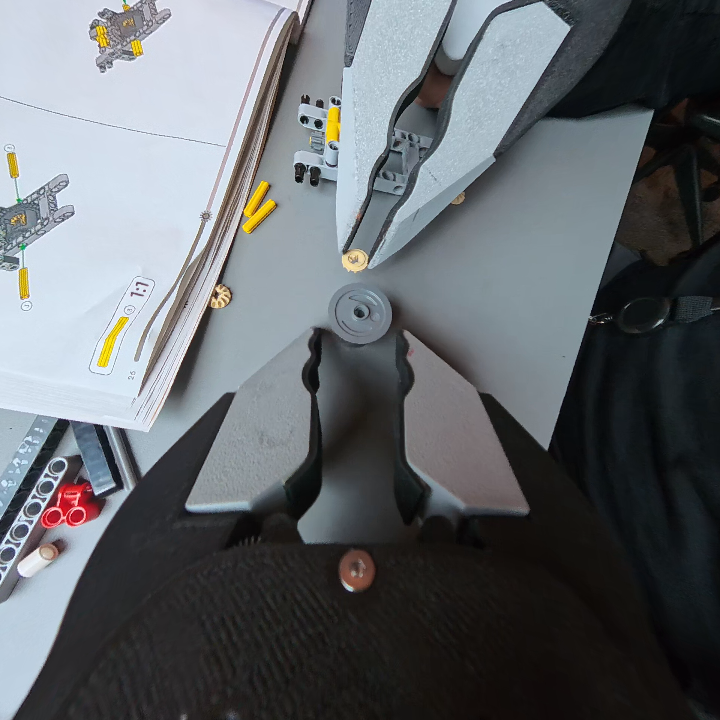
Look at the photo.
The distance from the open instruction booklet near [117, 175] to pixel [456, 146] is 168 mm.
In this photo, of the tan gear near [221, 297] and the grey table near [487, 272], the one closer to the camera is the tan gear.
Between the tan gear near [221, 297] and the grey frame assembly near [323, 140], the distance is 104 mm.
